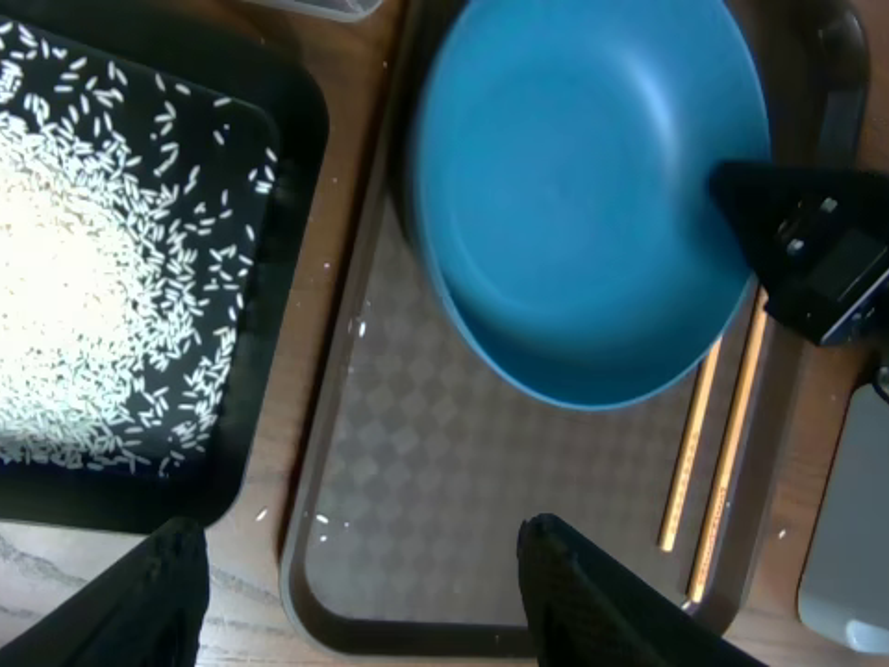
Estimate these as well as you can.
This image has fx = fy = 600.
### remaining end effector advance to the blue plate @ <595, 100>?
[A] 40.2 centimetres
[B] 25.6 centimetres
[B]

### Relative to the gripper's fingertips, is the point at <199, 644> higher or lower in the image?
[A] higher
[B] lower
[B]

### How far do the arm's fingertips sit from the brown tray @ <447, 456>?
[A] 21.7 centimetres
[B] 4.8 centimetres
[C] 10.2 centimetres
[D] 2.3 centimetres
[A]

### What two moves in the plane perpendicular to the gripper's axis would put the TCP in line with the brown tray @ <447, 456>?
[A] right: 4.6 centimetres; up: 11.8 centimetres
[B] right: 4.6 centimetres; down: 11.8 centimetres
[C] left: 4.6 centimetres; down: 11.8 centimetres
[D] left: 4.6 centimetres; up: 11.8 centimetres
[B]

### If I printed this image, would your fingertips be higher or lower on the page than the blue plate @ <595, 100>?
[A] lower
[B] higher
[A]

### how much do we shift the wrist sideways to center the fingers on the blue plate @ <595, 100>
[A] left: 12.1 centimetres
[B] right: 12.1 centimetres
[B]

